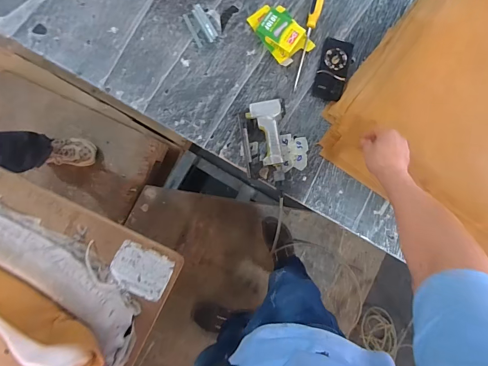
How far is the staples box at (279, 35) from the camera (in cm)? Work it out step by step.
Endpoints: (254, 12), (292, 61)
Physical size ≈ 16.8 cm
Size in pixels = sqrt((292 - 254)^2 + (61 - 12)^2) = 62 px
Focal length ≈ 330 px
Depth = focal length * physical size / size in pixels = 330 * 16.8 / 62 = 89.4 cm
